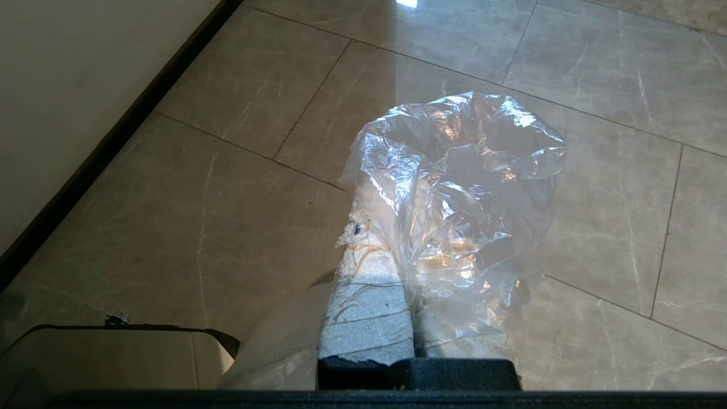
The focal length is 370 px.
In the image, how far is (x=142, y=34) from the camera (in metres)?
0.83

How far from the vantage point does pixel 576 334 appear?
0.66m

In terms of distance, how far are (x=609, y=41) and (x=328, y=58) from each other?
73.3cm

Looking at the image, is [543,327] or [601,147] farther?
[601,147]

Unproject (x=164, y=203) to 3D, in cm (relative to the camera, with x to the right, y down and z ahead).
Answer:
(-44.5, -0.8, 81.4)

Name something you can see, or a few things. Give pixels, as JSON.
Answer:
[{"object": "trash bag", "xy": [460, 187]}]

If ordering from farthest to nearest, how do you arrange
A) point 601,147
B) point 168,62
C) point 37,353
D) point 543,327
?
point 168,62, point 601,147, point 543,327, point 37,353

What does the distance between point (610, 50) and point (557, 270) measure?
2.038ft

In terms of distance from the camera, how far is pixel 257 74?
3.118ft

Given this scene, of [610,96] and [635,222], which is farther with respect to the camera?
[610,96]

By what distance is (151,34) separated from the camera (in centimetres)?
85.4

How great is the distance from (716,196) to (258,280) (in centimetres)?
96.0

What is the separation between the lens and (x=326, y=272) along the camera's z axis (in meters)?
0.73

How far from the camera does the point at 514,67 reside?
35.95 inches

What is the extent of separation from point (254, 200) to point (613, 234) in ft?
2.47

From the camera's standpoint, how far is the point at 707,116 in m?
0.82

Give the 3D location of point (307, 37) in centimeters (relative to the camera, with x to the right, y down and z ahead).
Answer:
(-15.4, -46.4, 99.5)

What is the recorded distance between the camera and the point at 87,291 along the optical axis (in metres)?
0.74
